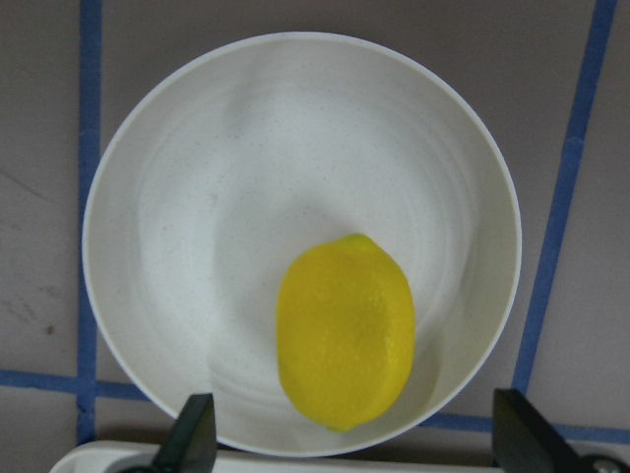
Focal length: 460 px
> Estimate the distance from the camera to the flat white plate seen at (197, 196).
Close to 220 mm.
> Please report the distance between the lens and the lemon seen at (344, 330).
Roughly 181 mm.
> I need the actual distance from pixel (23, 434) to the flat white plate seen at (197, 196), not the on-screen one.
Around 171 mm, point to point.
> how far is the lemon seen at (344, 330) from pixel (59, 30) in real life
It comes to 183 mm.
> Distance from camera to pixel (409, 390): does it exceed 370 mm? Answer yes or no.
no
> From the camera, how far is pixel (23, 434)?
Approximately 253 mm.
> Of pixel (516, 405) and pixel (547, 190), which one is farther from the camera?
That would be pixel (547, 190).
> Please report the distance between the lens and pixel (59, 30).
Close to 205 mm.
